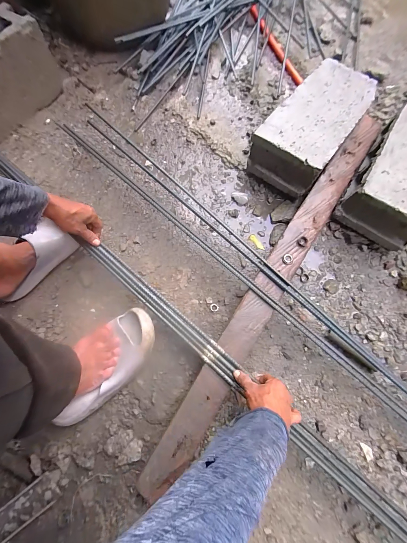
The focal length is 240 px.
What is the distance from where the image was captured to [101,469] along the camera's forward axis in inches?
19.40

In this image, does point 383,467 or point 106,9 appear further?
point 106,9

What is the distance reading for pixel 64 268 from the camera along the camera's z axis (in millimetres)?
631

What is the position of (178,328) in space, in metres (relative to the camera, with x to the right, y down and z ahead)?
(-0.056, 0.127, 0.529)

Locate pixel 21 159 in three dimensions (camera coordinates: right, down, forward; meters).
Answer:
(-0.550, -0.340, 0.715)

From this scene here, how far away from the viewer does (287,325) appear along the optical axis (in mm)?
606

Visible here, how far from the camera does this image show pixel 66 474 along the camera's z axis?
48.6 centimetres

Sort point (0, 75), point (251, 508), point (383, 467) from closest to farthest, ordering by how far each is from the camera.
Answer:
point (251, 508), point (383, 467), point (0, 75)

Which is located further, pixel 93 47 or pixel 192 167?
pixel 93 47

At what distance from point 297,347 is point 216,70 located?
943 millimetres

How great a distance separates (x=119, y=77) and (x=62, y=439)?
3.651ft

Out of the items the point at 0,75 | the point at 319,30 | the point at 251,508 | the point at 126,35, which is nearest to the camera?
the point at 251,508

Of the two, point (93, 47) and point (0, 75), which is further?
point (93, 47)

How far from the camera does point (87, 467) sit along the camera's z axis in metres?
0.488

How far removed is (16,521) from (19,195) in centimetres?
57.8

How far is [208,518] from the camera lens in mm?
244

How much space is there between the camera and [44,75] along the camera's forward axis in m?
0.733

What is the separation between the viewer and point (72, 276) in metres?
0.628

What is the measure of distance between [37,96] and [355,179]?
0.997 meters

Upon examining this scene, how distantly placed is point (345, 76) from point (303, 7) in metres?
0.552

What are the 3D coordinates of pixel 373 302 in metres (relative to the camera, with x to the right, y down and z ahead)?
(0.441, 0.082, 0.612)

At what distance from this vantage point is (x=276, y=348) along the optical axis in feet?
1.930

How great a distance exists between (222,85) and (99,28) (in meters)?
0.530
